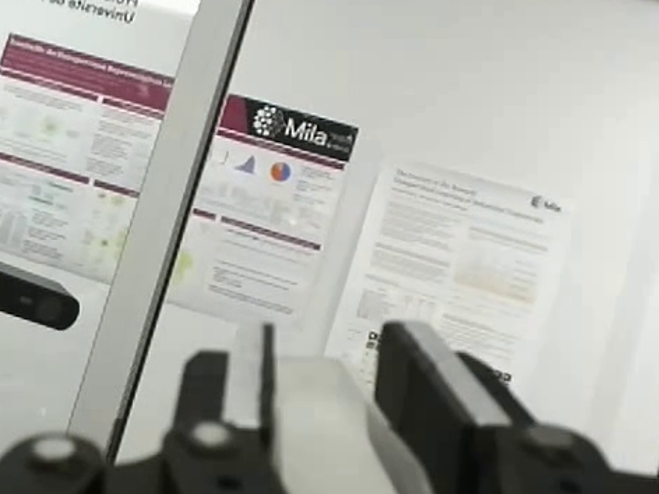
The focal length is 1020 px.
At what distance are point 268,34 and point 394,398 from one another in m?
2.708

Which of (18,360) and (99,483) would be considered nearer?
(99,483)

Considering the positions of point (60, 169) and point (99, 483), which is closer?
point (99, 483)

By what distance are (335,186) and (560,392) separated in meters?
0.762

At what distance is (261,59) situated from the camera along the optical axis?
2.805m

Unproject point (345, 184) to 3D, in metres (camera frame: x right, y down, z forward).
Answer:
(0.035, -0.163, 2.757)

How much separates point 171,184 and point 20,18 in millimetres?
1666

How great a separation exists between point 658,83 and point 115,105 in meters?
1.448

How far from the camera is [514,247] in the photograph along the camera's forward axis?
273.5 centimetres

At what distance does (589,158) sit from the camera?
2.774m

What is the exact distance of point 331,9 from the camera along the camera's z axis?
282.4 cm

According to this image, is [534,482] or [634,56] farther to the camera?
[634,56]

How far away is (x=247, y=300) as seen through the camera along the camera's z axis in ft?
8.932

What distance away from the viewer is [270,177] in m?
2.765

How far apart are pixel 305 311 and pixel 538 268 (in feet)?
1.937

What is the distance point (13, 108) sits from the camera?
2978 millimetres

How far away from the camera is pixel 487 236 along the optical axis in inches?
107.81

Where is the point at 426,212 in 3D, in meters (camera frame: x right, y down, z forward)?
(0.240, -0.087, 2.746)

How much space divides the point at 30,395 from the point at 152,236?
1193 millimetres

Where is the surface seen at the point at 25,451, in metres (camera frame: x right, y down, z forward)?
(-0.036, 0.024, 0.116)

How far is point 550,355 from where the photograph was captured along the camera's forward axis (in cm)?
269.2
